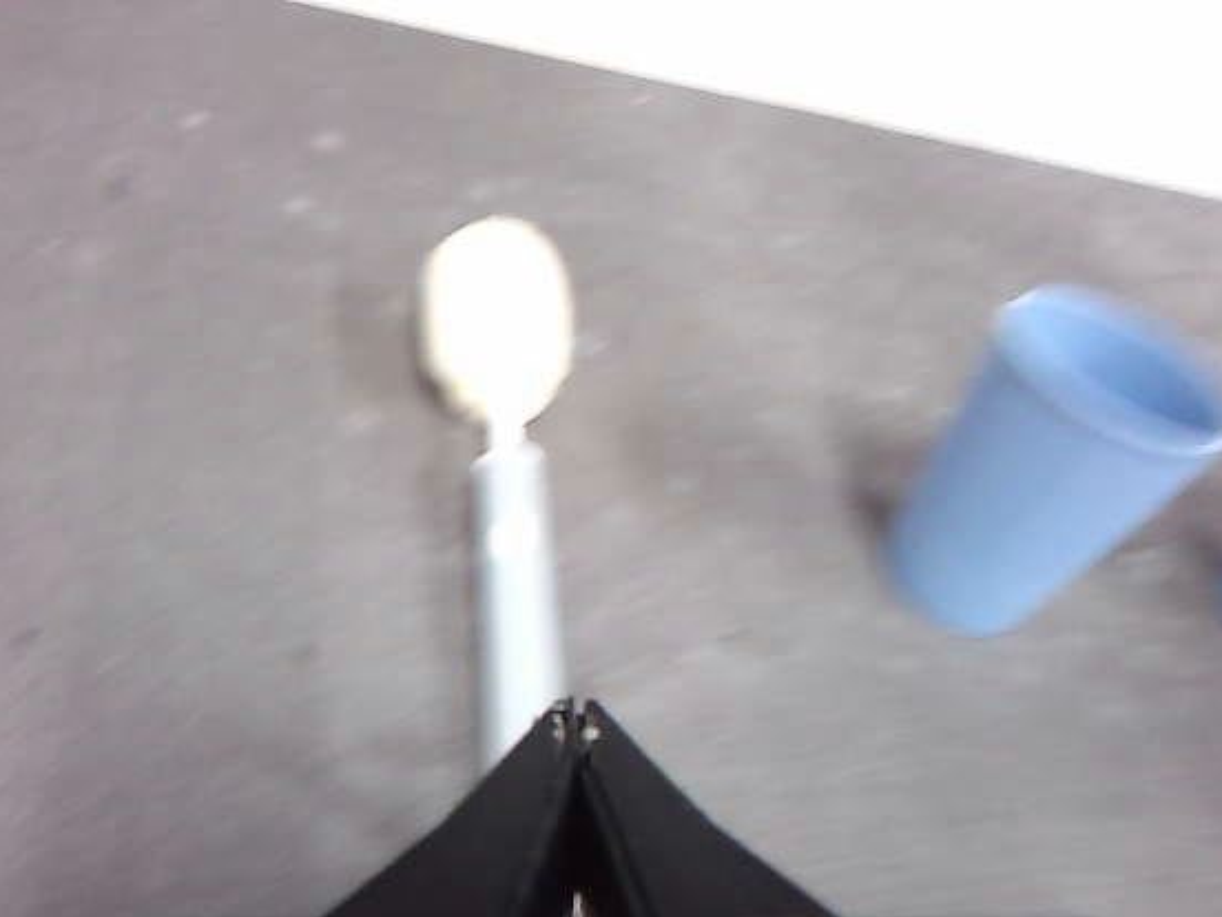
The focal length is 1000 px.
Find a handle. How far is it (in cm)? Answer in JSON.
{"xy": [521, 641], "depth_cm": 30.6}
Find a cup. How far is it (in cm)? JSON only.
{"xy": [1092, 415], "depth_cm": 30.8}
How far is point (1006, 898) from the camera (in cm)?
30.3
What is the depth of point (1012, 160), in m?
0.836
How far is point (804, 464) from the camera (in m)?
0.437
